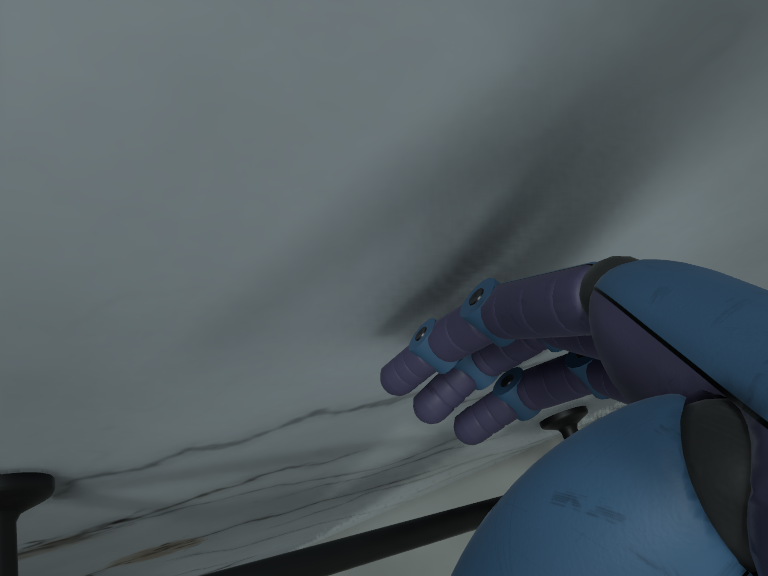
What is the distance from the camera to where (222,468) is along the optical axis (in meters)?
0.367

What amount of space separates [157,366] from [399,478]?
48.6cm

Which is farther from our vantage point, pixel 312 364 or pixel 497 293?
pixel 312 364

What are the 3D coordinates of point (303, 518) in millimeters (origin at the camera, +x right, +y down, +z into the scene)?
(-95, 272, 711)

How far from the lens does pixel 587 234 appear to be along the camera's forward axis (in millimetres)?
216

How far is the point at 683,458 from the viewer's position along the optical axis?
0.077 metres

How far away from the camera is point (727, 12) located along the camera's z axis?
0.430 ft

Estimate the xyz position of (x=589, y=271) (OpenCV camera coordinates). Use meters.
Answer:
(0.047, -0.004, 0.137)

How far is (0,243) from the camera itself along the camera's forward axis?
0.418 feet

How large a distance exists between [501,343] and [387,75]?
96 millimetres

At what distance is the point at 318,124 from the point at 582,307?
2.80 inches

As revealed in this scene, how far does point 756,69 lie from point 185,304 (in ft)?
0.542

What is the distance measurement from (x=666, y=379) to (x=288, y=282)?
0.115m

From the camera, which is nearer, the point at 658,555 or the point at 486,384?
the point at 658,555

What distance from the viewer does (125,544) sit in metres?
0.504

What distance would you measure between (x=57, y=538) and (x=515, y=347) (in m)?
0.363

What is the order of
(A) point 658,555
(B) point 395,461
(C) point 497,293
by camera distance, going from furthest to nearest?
(B) point 395,461 > (C) point 497,293 > (A) point 658,555

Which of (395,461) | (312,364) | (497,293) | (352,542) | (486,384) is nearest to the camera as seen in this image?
(497,293)

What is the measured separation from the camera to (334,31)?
0.105m

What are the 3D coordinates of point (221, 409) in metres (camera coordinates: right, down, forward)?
(-0.072, 0.054, 0.267)

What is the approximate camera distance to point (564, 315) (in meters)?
0.142

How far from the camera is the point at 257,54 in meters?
0.104
